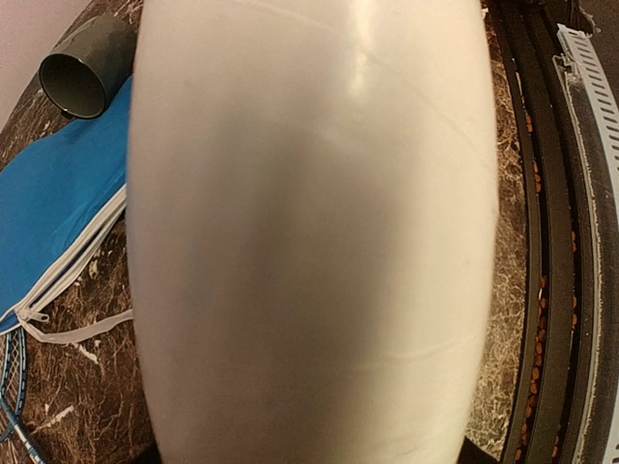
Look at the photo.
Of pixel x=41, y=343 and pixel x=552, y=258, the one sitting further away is pixel x=41, y=343.
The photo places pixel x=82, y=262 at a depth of 242 mm.
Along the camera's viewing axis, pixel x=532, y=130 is 217 mm out.
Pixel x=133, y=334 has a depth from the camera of 219 mm.
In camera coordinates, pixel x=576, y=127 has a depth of 204 mm.
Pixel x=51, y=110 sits 349 mm from the camera.
